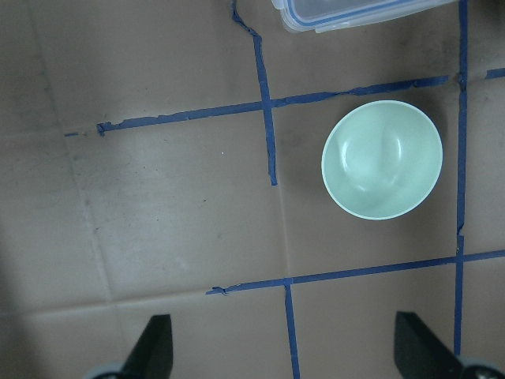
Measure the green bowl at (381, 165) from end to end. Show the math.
True size: about 13.5 cm
Edge pixels: (338, 204), (426, 115)
Size in pixels = sqrt((426 - 338)^2 + (204 - 115)^2) = 125 px
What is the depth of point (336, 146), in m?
0.44
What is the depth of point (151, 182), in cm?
46.0
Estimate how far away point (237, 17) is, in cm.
41.4
